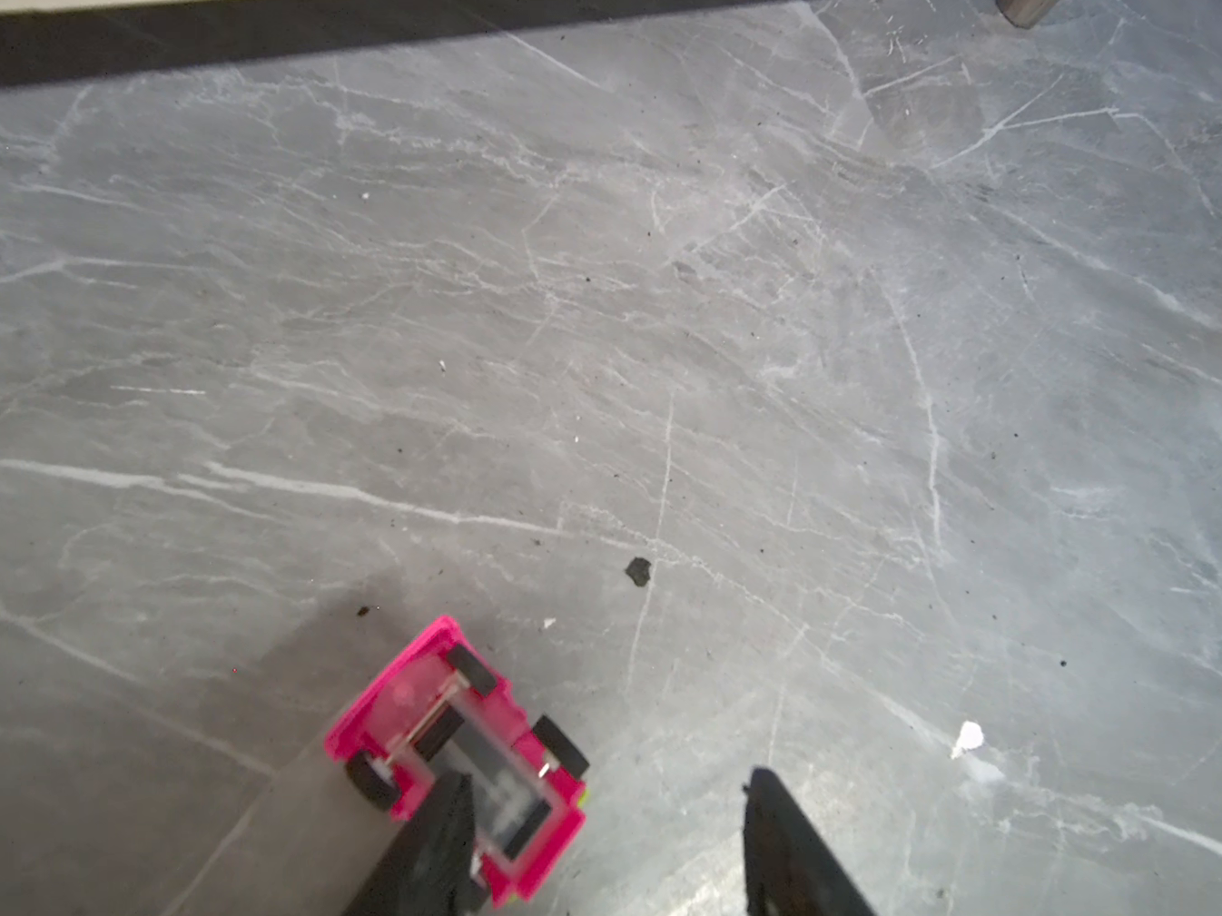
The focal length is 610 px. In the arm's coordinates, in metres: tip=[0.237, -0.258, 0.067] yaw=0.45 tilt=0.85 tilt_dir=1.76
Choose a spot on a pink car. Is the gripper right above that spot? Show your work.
Pink car: pixel (439, 734)
Where the gripper would land: (568, 787)
Offset right in the picture ≈ -0.024 m
Offset up in the picture ≈ 0.010 m
Picture right, in the arm's axes = (cos(yaw), sin(yaw)) = (cos(0.45), sin(0.45)) = (0.900, 0.435)
Picture up, in the arm's axes = (-sin(yaw), cos(yaw)) = (-0.435, 0.900)
Move = offset right × picture right + offset up × picture up = -0.024 × (0.900, 0.435) + 0.010 × (-0.435, 0.900) = (-0.026, -0.001) m
New position = tip + move = (0.237, -0.258) + (-0.026, -0.001) = (0.211, -0.259) m
Length of the move = √((-0.026)² + (-0.001)²) = 0.026 m
Lined up (within 0.02 m)? 0.026 ≥ 0.02, so no
